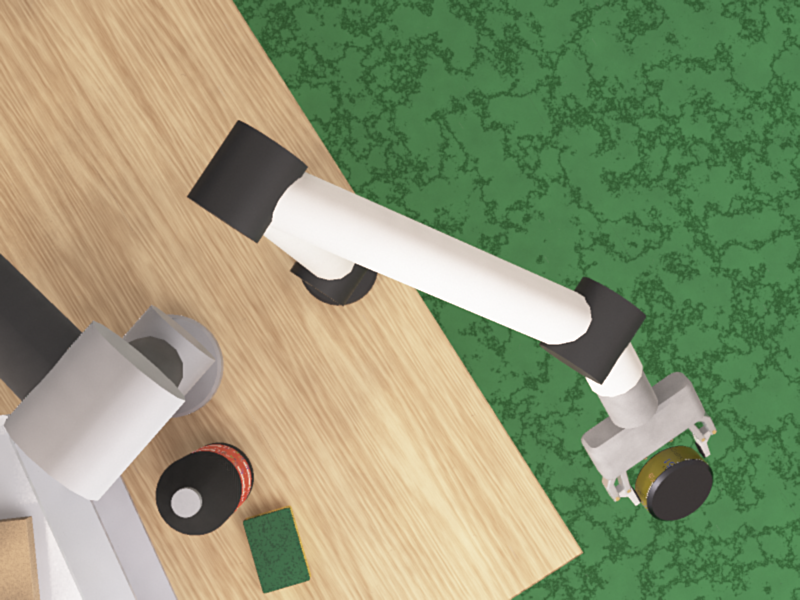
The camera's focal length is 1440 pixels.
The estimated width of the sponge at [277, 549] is 0.06 m.
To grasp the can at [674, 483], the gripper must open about 0.08 m.
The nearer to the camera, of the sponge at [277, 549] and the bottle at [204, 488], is the bottle.
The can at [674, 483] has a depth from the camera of 1.60 m.
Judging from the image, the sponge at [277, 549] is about 0.10 m long.
